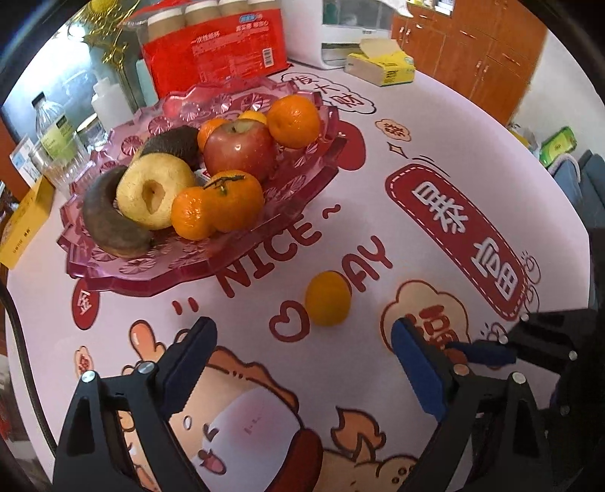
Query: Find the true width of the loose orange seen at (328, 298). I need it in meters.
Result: 0.031 m or so.
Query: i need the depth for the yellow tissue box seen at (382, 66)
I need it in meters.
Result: I'd say 0.309 m.
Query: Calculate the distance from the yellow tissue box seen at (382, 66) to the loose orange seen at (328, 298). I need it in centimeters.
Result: About 44.2 cm.
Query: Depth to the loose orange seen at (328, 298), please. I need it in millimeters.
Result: Maybe 143 mm.
